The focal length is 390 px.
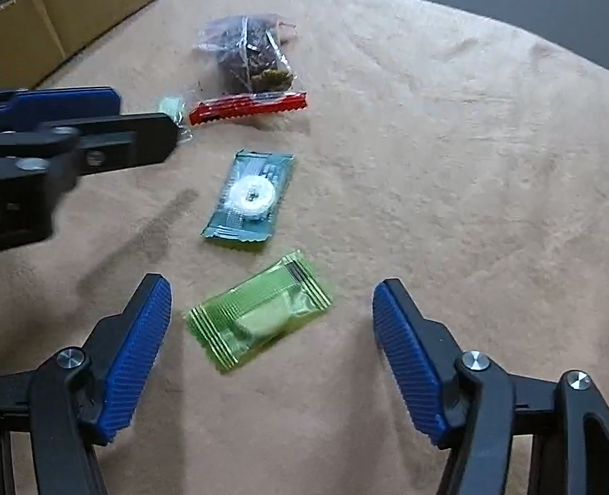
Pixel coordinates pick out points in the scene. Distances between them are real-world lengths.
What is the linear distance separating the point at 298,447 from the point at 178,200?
0.105 m

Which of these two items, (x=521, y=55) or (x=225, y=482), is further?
(x=521, y=55)

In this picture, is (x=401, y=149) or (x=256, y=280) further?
(x=401, y=149)

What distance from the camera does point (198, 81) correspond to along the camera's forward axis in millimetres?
185

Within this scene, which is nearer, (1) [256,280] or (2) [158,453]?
(2) [158,453]

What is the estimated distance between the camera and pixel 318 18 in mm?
211

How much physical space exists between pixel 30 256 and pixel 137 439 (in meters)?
0.091

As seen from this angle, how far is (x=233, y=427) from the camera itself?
0.368ft

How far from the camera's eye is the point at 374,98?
0.177 meters

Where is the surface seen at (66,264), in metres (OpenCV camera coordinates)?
(-0.096, 0.010, 0.136)

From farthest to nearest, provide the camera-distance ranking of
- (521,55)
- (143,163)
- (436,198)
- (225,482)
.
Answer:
(521,55) > (436,198) > (143,163) > (225,482)

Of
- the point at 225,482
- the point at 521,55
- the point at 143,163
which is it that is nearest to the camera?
the point at 225,482

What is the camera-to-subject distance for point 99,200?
0.496 ft

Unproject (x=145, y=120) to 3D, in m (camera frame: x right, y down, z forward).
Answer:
(-0.054, -0.042, 0.119)

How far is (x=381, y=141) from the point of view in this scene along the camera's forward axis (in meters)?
0.165

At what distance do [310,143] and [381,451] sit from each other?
0.414 ft

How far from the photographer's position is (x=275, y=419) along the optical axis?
114mm

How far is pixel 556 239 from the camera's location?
141 millimetres

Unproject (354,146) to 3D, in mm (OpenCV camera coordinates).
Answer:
(22, -44, 163)

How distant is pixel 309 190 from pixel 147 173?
7.2 centimetres

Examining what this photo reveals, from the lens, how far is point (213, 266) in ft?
0.455

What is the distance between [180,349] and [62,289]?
0.185ft

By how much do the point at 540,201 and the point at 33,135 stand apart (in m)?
0.193
